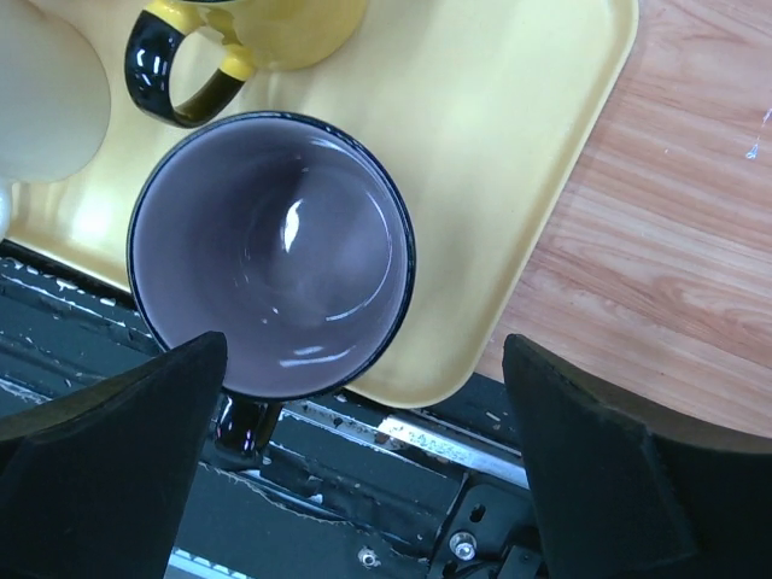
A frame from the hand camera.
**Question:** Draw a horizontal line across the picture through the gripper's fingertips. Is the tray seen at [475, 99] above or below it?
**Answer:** above

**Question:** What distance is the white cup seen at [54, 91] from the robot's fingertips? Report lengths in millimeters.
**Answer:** 164 mm

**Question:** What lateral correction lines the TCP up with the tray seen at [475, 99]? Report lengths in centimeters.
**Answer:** right: 4.9 cm

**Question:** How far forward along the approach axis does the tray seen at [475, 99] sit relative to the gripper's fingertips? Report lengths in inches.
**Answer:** 4.8 in

